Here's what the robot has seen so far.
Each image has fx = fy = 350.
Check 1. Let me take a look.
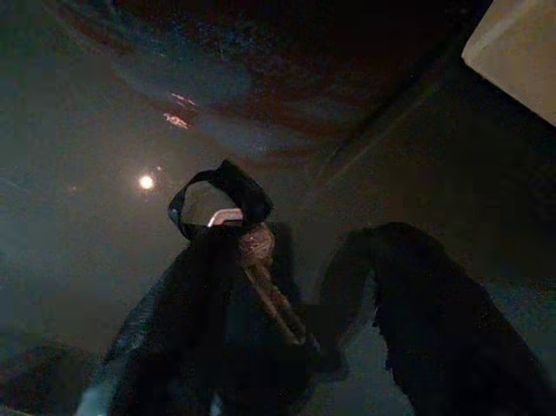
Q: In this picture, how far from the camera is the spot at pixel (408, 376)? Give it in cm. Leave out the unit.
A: 7
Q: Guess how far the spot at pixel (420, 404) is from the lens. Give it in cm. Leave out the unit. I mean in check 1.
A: 7
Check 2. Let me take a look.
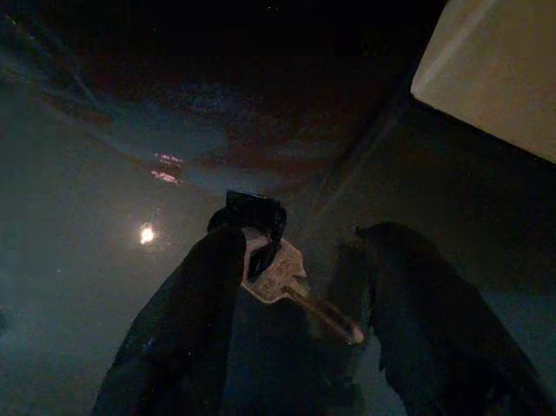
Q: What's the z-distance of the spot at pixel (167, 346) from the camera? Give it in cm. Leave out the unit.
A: 6
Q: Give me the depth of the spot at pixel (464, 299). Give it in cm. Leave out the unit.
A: 7
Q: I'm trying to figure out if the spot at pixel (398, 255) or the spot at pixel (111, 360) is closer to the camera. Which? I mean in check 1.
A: spot at pixel (111, 360)
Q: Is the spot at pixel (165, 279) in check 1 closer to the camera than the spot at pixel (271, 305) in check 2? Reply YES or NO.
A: YES
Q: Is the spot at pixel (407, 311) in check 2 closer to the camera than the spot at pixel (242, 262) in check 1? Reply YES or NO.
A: YES
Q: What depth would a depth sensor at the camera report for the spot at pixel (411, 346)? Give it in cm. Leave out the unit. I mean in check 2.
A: 7
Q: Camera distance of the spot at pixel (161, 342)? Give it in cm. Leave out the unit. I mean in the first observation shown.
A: 6
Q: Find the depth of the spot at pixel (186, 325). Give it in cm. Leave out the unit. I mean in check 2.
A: 6
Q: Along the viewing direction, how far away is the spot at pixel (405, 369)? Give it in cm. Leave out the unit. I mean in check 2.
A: 7
